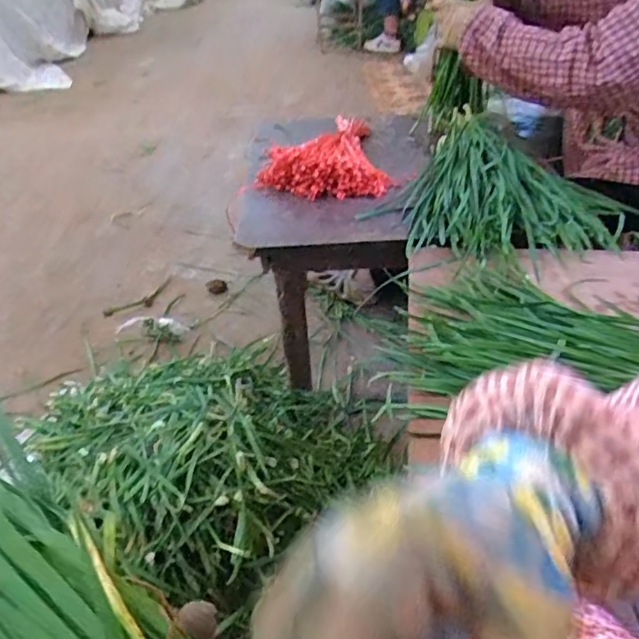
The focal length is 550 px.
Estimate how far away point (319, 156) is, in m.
1.009
